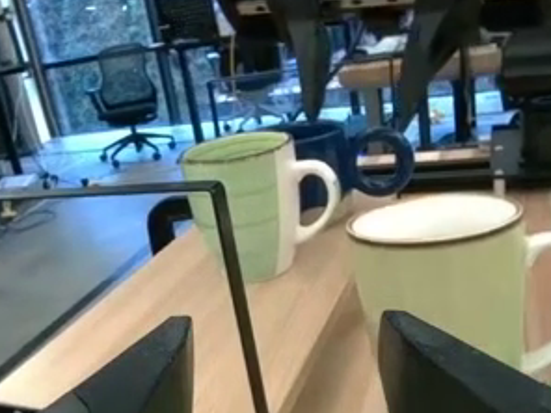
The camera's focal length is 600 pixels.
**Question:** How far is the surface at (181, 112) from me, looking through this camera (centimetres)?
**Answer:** 490.6

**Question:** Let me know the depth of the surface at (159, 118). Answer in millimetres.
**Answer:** 5003

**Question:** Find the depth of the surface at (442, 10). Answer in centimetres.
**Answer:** 33.0

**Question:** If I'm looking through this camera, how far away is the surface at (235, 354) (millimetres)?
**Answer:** 387

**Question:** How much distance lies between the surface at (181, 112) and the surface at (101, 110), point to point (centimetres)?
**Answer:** 75.2

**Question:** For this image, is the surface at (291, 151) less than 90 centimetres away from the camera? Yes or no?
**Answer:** Yes

